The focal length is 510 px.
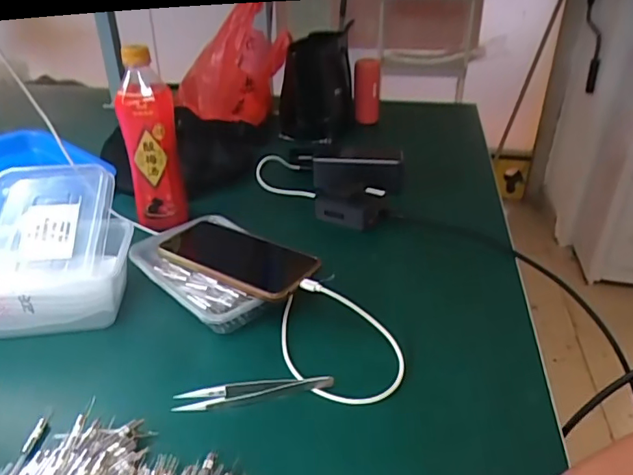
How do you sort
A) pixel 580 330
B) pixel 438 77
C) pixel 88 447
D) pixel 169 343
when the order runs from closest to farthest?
pixel 88 447
pixel 169 343
pixel 580 330
pixel 438 77

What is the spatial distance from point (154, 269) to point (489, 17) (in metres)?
2.200

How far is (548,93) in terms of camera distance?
2.365 m

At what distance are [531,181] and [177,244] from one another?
7.559 feet

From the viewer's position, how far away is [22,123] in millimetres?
1133

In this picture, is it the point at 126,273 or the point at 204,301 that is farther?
the point at 126,273

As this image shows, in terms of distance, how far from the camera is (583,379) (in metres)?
1.500

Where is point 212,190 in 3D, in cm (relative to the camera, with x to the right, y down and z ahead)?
(-15.8, -7.1, 77.9)

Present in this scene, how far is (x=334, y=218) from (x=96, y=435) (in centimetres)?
39.2

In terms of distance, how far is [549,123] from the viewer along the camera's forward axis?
242.4cm

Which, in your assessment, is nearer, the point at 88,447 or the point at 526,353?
the point at 88,447

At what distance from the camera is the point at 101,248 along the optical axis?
536 millimetres

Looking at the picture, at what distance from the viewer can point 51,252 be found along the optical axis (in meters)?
0.511

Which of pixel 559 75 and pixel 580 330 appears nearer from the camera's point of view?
pixel 580 330

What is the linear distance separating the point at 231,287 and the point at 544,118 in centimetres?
233.5

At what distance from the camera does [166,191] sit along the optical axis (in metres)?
0.636

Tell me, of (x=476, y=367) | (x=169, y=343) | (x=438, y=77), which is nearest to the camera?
(x=476, y=367)

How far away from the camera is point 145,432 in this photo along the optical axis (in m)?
0.384

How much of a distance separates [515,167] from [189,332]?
2.572m

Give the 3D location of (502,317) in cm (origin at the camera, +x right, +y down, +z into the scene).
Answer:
(18.8, 8.1, 52.1)

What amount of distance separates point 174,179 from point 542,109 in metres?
2.217

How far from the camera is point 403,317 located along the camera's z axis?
0.562 metres

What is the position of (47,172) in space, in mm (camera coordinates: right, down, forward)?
(-303, -73, 579)
